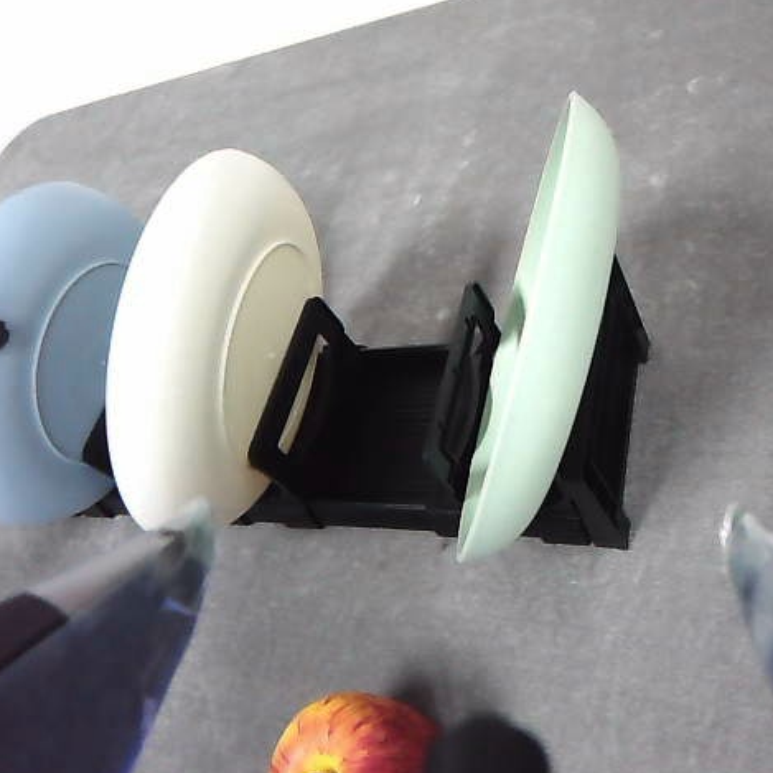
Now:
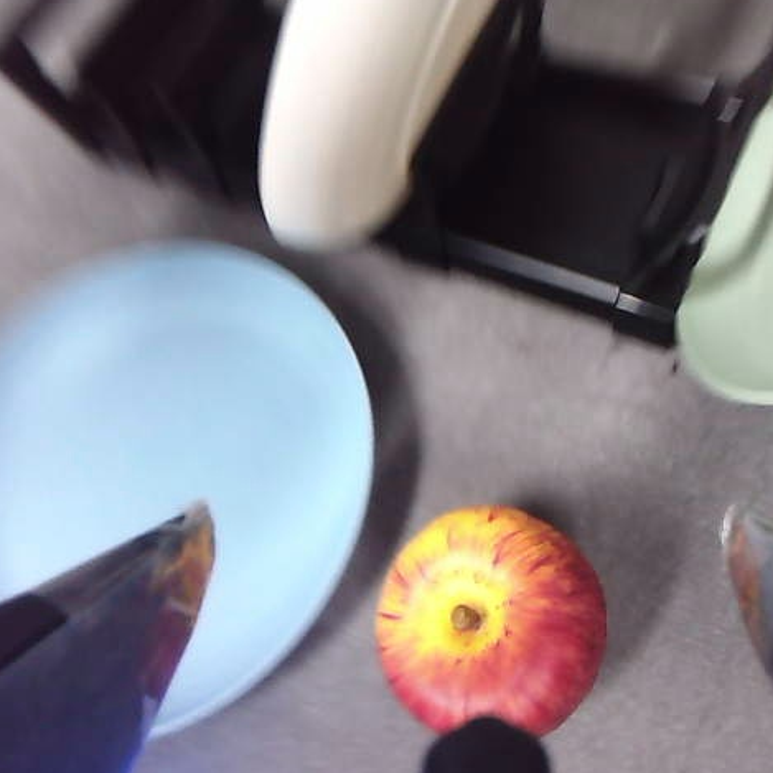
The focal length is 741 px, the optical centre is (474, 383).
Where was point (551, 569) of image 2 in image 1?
[369, 726]
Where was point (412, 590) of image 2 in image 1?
out of view
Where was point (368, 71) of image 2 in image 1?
[170, 432]
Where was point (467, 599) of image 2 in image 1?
[317, 768]
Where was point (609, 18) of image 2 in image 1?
[406, 316]
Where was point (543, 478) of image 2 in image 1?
[407, 666]
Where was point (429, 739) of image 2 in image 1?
out of view
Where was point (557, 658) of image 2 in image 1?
out of view
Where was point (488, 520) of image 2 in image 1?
[325, 703]
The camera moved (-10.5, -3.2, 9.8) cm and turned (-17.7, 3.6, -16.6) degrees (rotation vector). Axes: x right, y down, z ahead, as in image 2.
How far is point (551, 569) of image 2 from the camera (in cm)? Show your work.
In image 1: (369, 726)
Lens distortion: small
Corrected for the turn = (369, 726) rotated by (17.7, -3.6, 16.6) degrees = (275, 435)
Parallax in x = 275 - 551 = -276 px
Pixels from centre = 275 - 474 = -199 px
Depth = (focal length * move right - pixels from centre * move ahead) / parallax = (741 * (-10.5) - (-199) * 9.8) / (-276) = (-7780.5 - (-1950.2)) / (-276) = -5830.3 / (-276) = 21.1 cm
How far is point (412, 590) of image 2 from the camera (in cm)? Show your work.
In image 1: out of view, so can't triangulate
Estimated depth ≈ 22.0 cm
